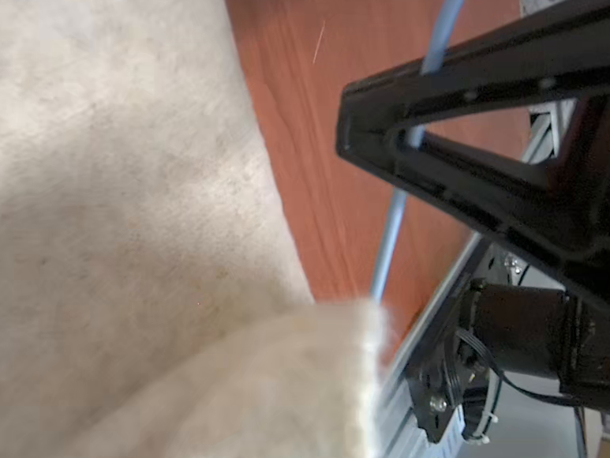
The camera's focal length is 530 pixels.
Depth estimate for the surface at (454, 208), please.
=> It's about 15.9 centimetres away.
